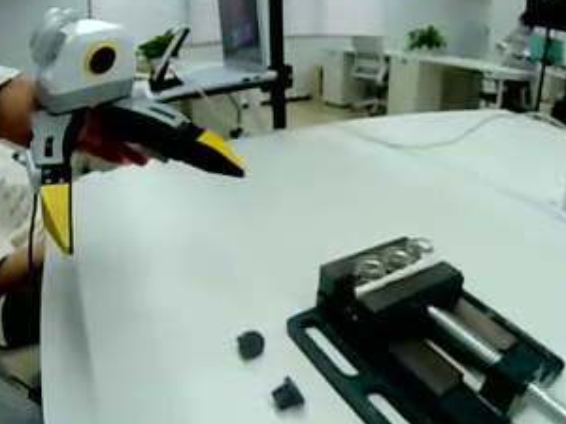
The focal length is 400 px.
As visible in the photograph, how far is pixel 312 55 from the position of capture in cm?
491.2

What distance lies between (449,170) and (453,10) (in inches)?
244.39

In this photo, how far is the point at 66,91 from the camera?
242 mm

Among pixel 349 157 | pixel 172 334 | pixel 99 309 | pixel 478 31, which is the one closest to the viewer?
pixel 172 334

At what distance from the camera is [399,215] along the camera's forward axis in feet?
1.405

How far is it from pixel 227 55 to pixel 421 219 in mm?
790

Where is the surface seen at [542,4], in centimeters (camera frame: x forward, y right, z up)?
(284.4, 231.2, 209.9)

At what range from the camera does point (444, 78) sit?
3.813 m

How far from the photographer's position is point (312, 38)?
15.808ft

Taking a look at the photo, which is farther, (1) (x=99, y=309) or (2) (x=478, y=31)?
(2) (x=478, y=31)

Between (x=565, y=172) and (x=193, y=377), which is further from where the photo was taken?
(x=565, y=172)

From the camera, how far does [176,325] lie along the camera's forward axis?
28.2cm

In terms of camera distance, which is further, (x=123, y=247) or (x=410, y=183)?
(x=410, y=183)

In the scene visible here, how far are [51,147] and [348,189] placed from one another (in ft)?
1.148

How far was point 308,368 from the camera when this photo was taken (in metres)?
0.237

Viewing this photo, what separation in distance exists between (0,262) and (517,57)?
15.072ft

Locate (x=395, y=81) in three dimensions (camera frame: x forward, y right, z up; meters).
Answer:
(3.954, 1.132, 1.400)

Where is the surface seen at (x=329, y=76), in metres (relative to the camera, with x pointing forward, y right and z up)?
(4.808, 0.536, 1.715)

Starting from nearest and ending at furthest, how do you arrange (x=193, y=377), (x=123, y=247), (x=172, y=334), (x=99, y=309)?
1. (x=193, y=377)
2. (x=172, y=334)
3. (x=99, y=309)
4. (x=123, y=247)

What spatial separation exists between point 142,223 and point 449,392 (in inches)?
14.77

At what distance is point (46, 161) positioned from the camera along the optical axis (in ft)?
0.782

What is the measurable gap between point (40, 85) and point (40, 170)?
0.066 m

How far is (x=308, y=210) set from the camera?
449 millimetres
